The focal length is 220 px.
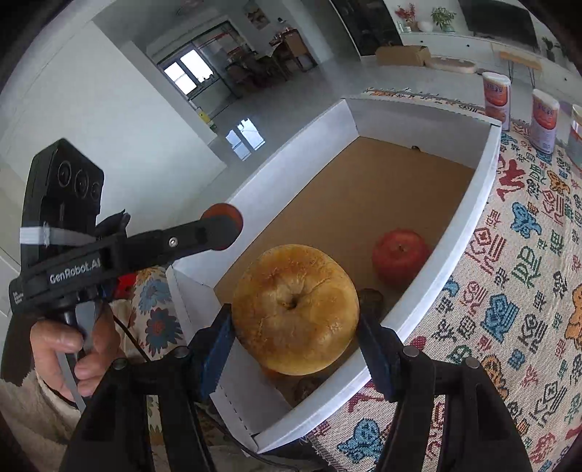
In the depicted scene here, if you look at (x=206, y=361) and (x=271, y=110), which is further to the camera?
(x=271, y=110)

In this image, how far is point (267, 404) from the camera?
0.211 meters

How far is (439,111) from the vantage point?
23.7 cm

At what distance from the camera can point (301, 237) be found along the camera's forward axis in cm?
36.5

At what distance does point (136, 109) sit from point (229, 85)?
12.106 ft

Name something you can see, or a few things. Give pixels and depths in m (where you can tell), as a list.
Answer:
- russet yellow pear [295,309]: 0.092 m
- white box [483,188]
- red apple [399,256]: 0.214 m

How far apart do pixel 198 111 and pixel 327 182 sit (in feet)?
12.280

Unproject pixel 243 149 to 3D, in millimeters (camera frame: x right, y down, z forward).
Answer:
(-538, -1078, 2187)

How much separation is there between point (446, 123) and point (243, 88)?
196.94 inches

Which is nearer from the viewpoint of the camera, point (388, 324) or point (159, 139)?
point (388, 324)

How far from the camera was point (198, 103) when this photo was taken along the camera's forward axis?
3840 mm

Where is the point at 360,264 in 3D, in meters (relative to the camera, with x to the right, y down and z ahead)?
(0.088, 0.019, 0.291)

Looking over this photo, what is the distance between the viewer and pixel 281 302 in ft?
0.310

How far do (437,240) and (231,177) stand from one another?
198.7 cm

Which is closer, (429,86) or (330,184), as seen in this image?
(330,184)

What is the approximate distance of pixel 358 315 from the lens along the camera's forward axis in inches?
3.79

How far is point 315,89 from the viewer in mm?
2342

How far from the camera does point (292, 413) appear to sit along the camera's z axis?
0.141 metres
